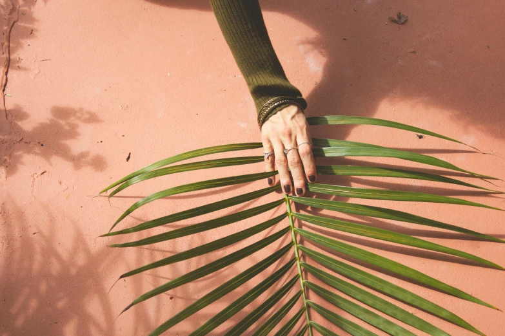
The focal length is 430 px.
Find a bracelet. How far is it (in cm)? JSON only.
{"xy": [273, 105], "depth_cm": 80.8}
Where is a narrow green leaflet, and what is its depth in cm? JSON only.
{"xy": [389, 237], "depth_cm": 70.3}
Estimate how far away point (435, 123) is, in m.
0.917
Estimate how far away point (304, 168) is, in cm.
77.6
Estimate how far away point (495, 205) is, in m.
0.850
